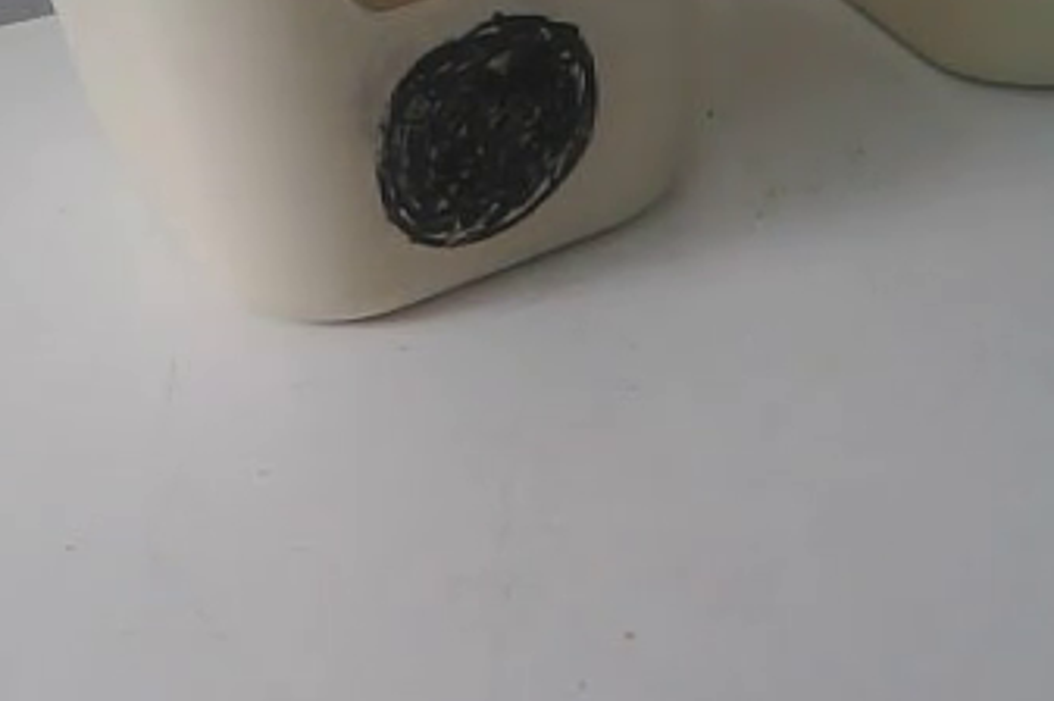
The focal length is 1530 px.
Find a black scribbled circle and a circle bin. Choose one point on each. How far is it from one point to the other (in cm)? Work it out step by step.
Black scribbled circle: at (489, 117), depth ≈ 42.9 cm
Circle bin: at (373, 114), depth ≈ 41.4 cm
Gap in the image plane ≈ 3.3 cm
Depth gap = 42.9 - 41.4 = 1.5 cm
Distance = √(gap in the image plane² + depth gap²) = √(3.3² + 1.5²) = 3.6 cm
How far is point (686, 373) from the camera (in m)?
0.424
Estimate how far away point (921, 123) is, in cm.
50.3
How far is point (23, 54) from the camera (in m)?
0.682
